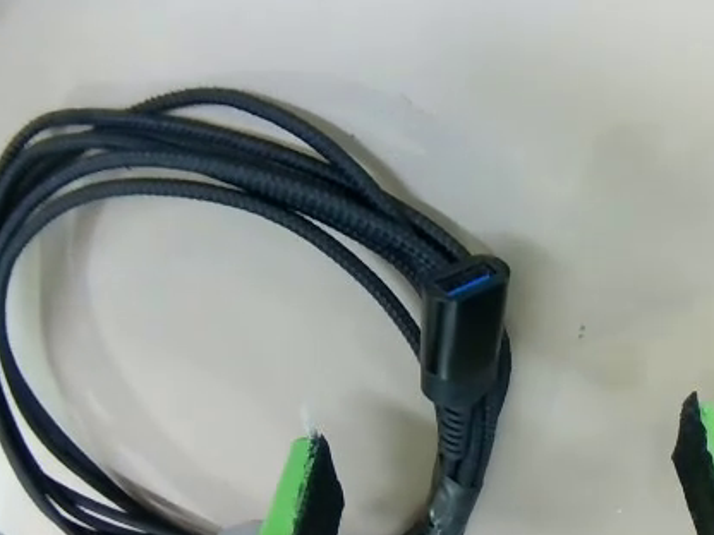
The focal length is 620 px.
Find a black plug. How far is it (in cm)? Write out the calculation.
Location: (465, 294)
Endpoints: (423, 327), (501, 335)
Apparent size = sqrt((501 - 423)**2 + (335 - 327)**2) = 78 px
Actual size ~ 1.7 cm
Depth = focal length * actual size / apparent size = 620 * 1.7 / 78 = 13.5 cm
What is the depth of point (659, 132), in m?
0.13
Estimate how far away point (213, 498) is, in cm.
19.8
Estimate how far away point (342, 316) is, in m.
0.16
